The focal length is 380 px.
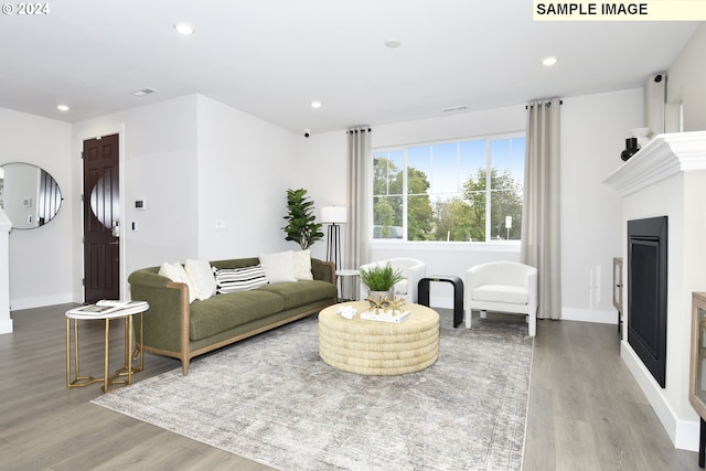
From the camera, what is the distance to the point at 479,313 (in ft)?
17.1

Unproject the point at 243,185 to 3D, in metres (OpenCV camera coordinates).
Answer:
(-1.58, -0.71, 5.53)

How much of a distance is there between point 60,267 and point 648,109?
325 inches

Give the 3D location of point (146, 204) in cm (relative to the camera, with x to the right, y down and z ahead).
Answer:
(-276, -41, 512)

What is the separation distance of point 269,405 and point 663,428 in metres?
2.33

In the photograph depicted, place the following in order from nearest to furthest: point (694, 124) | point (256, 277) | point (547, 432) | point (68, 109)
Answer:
point (547, 432)
point (694, 124)
point (256, 277)
point (68, 109)

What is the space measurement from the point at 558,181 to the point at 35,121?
7383 mm

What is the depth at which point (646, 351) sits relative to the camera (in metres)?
2.64

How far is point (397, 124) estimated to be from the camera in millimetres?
6098

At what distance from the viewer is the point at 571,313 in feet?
16.2

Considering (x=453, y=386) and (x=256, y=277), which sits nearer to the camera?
(x=453, y=386)

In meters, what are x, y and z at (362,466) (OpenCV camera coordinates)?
(0.04, 1.10, 1.83)

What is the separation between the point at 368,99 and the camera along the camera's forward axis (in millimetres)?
5000

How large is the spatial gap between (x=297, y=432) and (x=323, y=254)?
182 inches

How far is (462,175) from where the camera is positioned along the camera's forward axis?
5.73 metres

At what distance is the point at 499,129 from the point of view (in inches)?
212

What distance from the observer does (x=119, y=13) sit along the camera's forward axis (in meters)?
2.97

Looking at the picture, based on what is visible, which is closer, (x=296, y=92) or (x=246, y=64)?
(x=246, y=64)

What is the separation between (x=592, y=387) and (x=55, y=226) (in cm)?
719

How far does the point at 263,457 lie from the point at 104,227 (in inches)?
202

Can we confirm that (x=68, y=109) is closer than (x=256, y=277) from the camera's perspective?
No

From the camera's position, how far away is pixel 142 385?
9.17 feet

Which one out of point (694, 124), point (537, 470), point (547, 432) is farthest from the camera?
point (694, 124)
